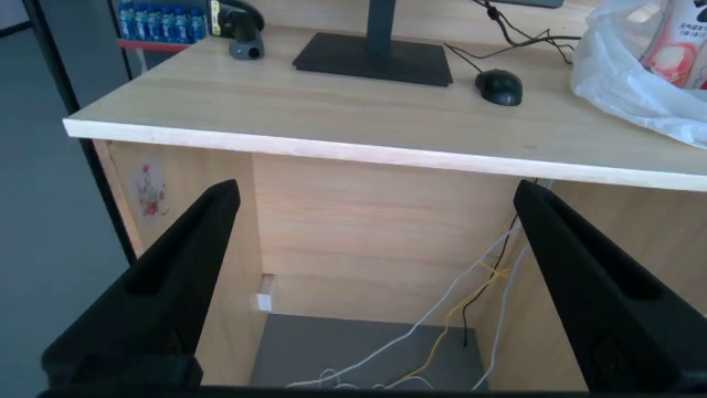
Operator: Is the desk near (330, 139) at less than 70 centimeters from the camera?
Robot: yes
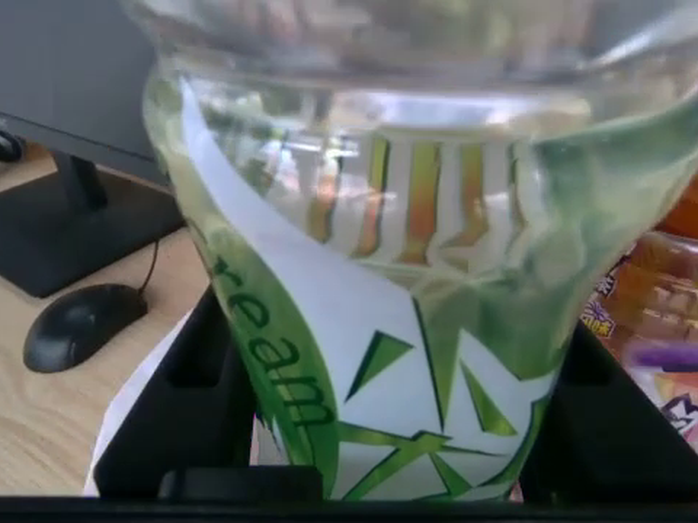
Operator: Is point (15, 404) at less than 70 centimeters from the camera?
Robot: yes
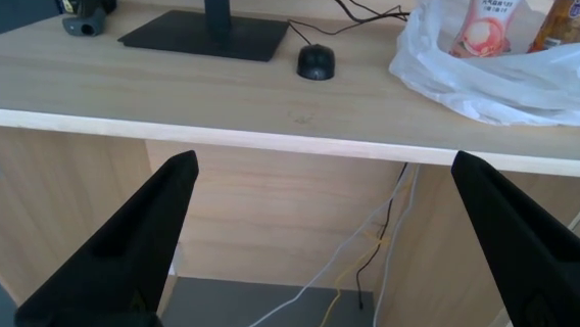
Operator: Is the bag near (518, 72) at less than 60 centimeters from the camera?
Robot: yes
